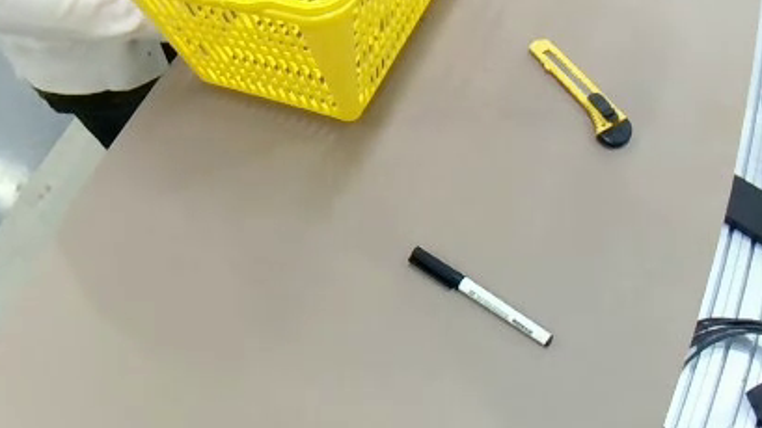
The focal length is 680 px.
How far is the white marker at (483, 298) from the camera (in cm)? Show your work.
Actual size ≈ 13.5 cm
Endpoints: (411, 253), (550, 340)
Size in the image = sqrt((550 - 411)^2 + (340 - 253)^2) = 164 px
Distance = focal length * actual size / size in the image = 680 * 13.5 / 164 = 56.0 cm
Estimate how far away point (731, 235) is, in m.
0.679
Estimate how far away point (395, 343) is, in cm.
54.5
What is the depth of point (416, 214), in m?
0.588
